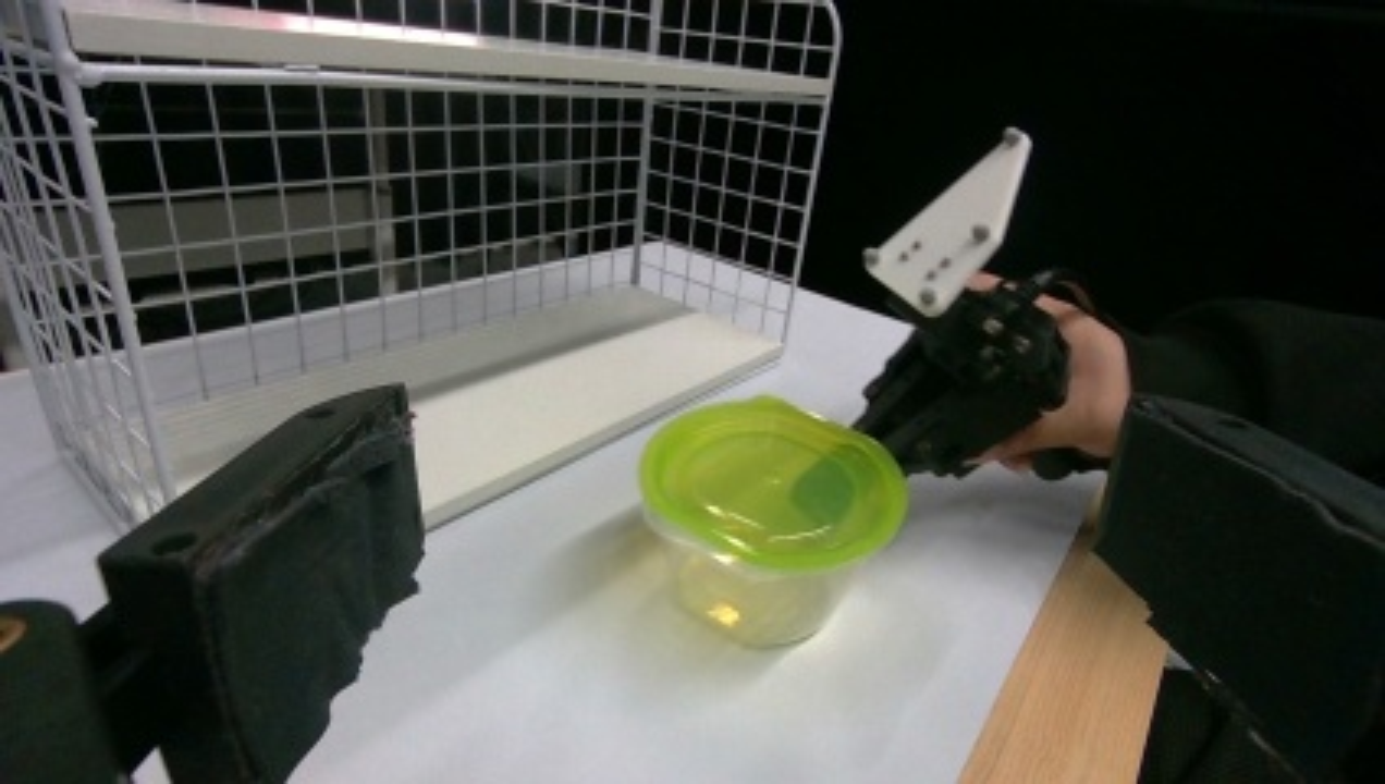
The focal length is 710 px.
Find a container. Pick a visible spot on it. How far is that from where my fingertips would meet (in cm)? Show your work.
Where the fingertips would meet: pixel (753, 439), depth ≈ 11.4 cm
Container: pixel (769, 504), depth ≈ 29.8 cm
Ahead = object depth − fingertip depth = 29.8 − 11.4 = 18.4 cm
Right of the fingertips ≈ 2.2 cm
Down from the fingertips ≈ 4.0 cm
Distance = √(ahead² + right² + down²) = √(18.4² + 2.2² + 4.0²) = 19.0 cm
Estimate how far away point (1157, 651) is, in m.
0.335
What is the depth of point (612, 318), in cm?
54.3
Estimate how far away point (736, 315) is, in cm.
62.5
